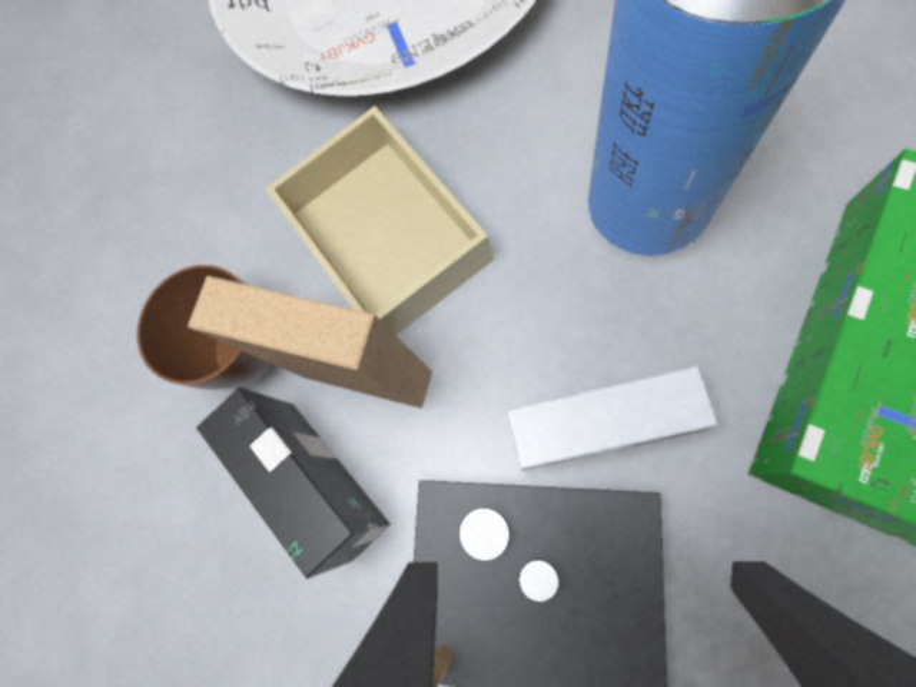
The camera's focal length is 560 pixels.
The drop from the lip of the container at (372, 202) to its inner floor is 0.9 inches.
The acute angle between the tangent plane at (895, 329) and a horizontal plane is 0 degrees.
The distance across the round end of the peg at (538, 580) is 0.5 inches.
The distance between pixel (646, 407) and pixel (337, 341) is 4.5 inches.
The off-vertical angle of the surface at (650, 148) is 0 degrees.
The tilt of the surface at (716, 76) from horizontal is 90 degrees.
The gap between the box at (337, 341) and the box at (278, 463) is 0.5 inches.
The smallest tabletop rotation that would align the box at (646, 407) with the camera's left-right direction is 12 degrees.
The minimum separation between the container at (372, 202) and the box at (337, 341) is 0.3 inches.
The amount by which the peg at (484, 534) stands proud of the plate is 0.3 inches.
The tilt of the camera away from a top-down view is 17 degrees.
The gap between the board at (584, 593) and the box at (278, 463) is 0.5 inches.
